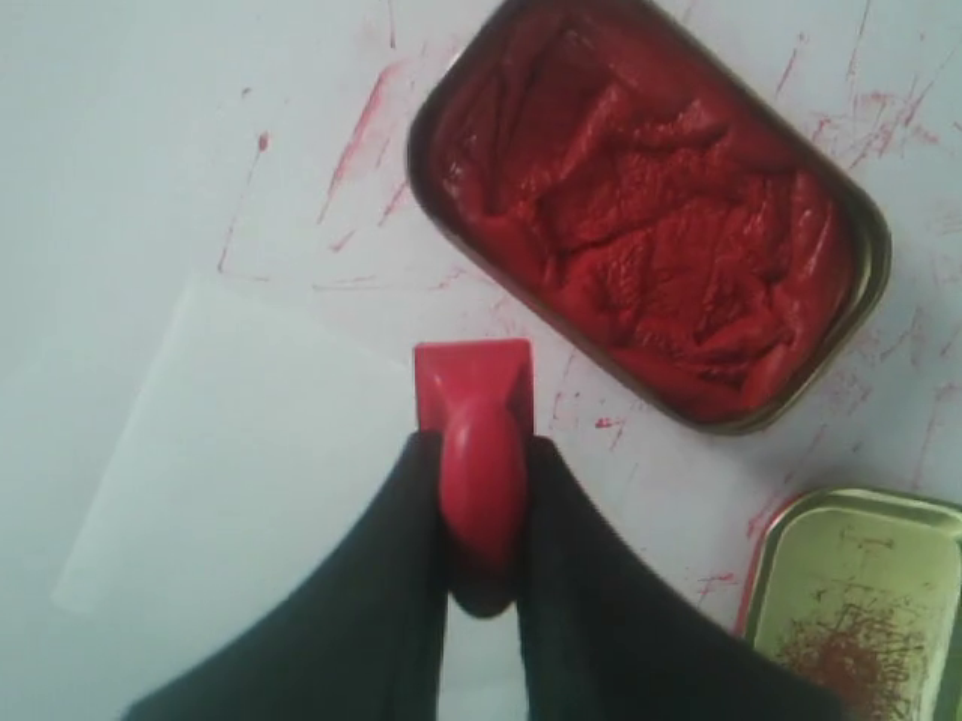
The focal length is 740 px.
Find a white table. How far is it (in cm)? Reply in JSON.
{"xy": [361, 135], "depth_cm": 22.5}
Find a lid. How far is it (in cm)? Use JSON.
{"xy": [866, 600], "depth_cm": 23.1}
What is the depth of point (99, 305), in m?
0.222
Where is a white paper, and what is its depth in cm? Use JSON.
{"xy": [239, 437], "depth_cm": 22.3}
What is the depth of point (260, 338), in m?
0.224
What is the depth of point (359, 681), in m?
0.063
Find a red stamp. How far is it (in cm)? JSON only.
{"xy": [477, 392], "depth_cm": 10.9}
